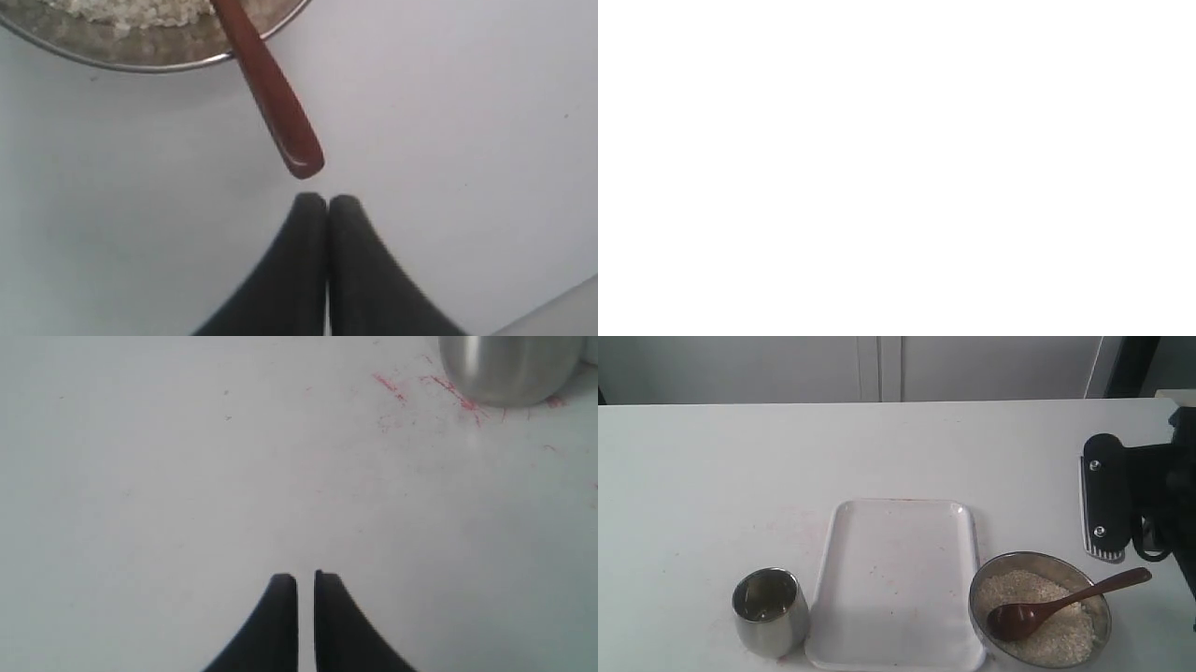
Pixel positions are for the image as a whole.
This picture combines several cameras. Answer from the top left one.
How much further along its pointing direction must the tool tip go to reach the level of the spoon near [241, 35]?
8.9 centimetres ahead.

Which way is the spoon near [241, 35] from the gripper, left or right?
Left, that's it.

